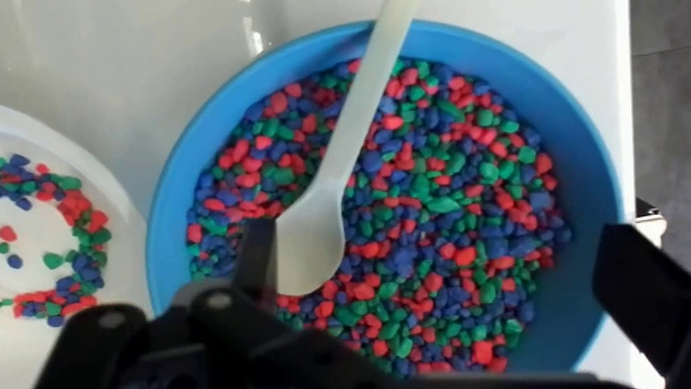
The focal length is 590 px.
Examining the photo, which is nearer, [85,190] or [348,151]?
[348,151]

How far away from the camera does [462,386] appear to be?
3.75 inches

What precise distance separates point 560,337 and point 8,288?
25.2 cm

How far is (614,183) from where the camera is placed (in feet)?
0.714

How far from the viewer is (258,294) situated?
0.125 meters

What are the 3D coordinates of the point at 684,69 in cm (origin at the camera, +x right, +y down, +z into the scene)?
(66.1, -24.5, 118.3)

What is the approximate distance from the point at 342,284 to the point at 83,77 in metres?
0.146

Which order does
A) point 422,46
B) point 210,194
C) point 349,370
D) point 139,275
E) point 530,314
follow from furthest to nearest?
point 139,275, point 530,314, point 210,194, point 422,46, point 349,370

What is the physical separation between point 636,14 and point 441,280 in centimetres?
109.3

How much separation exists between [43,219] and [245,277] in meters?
0.191

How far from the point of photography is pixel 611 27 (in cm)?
26.7

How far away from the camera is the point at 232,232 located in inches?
9.73

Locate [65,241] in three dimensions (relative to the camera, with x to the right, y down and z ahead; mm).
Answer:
(-133, 23, 278)

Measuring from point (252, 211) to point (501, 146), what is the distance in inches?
4.03

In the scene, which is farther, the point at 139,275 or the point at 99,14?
the point at 139,275

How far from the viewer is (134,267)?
27.9cm

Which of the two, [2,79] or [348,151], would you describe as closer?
[348,151]

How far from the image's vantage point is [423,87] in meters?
0.228

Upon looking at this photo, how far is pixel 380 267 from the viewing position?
0.252 metres

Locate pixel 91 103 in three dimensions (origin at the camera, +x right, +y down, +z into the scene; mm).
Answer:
(-113, -41, 261)

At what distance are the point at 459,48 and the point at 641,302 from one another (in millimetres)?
104

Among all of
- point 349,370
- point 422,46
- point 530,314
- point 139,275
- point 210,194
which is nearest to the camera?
point 349,370

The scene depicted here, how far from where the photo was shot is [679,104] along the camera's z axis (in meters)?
1.206
